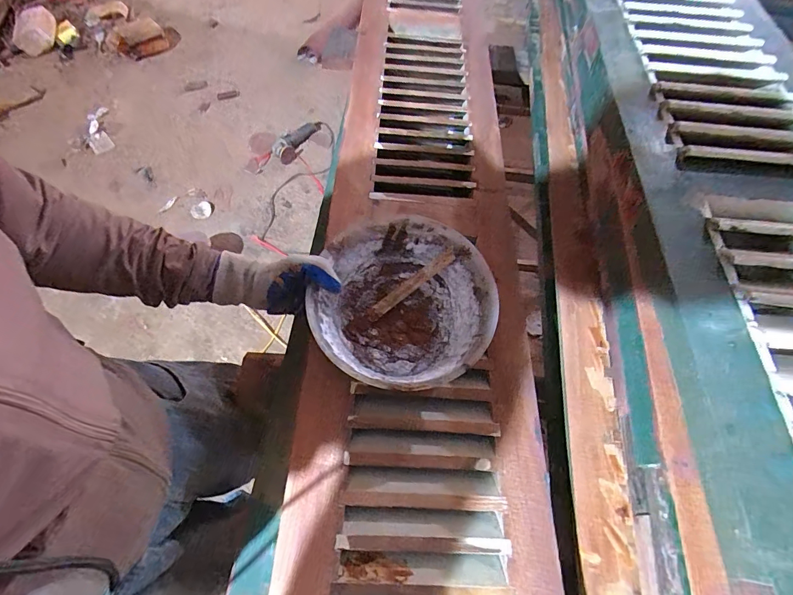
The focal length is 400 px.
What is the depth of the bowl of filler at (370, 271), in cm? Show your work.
Endpoints: (304, 303), (499, 303)
True size: about 23.2 cm
Apparent size = 499 - 304 = 195 px
Distance from the camera = focal length * true size / apparent size = 400 * 23.2 / 195 = 47.6 cm
